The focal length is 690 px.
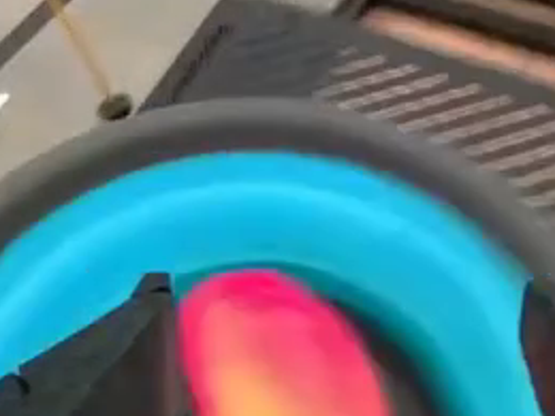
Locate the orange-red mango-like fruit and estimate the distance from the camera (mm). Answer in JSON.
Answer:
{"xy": [276, 404], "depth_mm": 191}

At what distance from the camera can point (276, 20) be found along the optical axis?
361 millimetres

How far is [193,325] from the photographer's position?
209 mm

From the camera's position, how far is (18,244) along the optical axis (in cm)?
21.5

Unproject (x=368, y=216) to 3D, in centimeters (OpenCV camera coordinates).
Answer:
(2.9, 0.3, 22.5)

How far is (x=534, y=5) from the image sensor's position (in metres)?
0.544

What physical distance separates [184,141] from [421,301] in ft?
0.303

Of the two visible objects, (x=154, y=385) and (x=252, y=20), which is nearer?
(x=154, y=385)

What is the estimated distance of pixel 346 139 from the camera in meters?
0.220

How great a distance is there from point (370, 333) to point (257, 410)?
0.063 meters

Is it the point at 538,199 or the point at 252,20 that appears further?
the point at 252,20

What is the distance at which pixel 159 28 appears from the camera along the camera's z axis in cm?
186.4

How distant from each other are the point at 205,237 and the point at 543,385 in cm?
15.0

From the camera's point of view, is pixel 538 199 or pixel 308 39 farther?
pixel 308 39

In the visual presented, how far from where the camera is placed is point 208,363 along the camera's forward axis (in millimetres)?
202

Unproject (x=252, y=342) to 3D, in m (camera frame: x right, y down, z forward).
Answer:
(-0.007, 0.039, 0.201)

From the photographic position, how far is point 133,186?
8.97 inches
